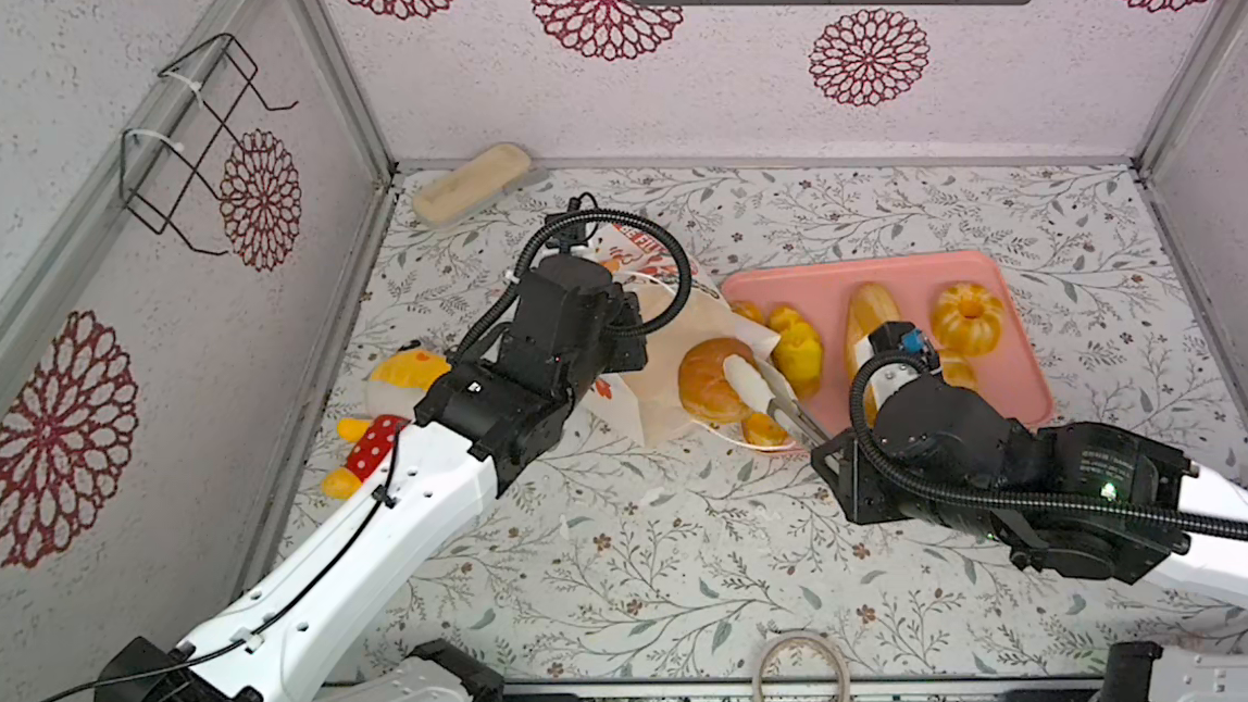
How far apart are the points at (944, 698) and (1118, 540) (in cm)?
44.4
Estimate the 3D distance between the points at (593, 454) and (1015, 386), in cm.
51.7
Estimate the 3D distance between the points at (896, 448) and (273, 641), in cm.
35.5
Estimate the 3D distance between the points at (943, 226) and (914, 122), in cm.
17.7
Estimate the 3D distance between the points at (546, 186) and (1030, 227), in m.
0.713
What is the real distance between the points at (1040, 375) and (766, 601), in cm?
43.9
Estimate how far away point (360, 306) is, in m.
1.084
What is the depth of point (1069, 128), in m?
1.252
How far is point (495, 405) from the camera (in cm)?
54.8
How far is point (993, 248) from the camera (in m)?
1.142
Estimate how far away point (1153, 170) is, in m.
1.272
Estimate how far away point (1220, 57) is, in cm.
110.4
